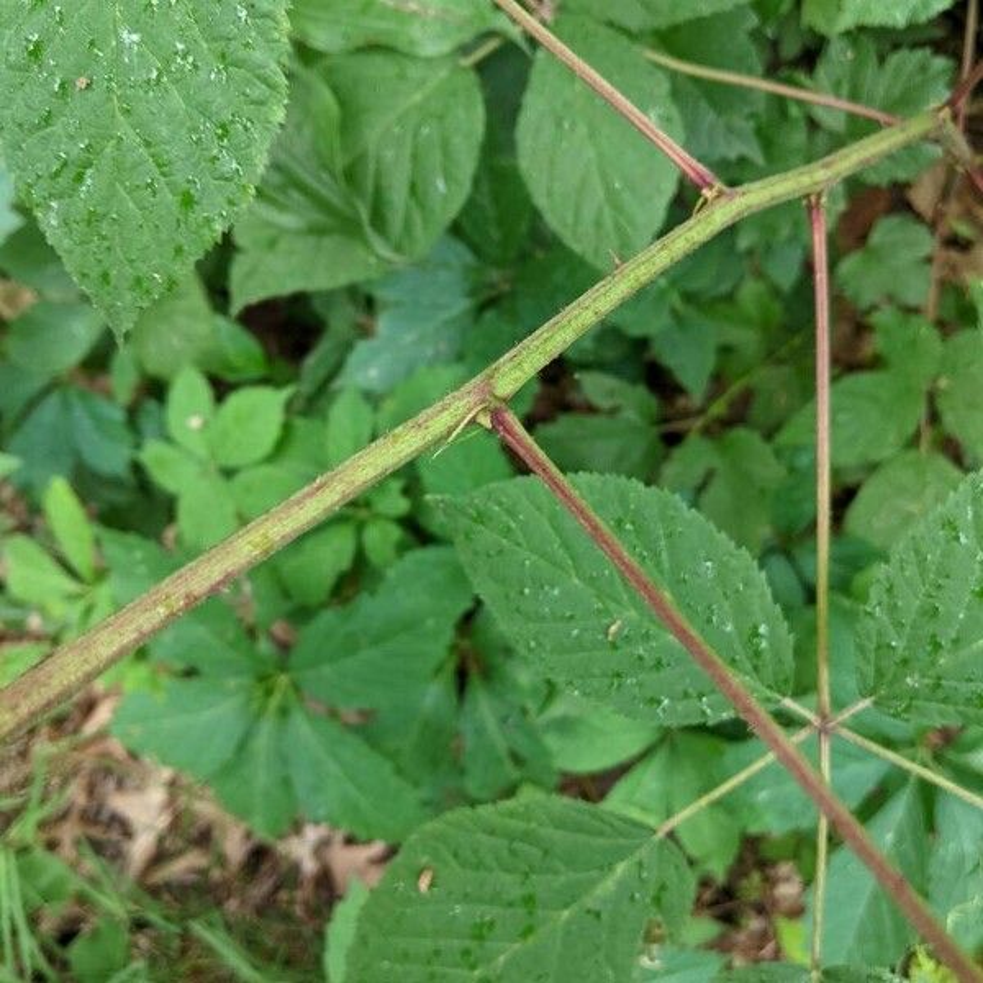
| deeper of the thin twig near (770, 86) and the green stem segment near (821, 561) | the thin twig |
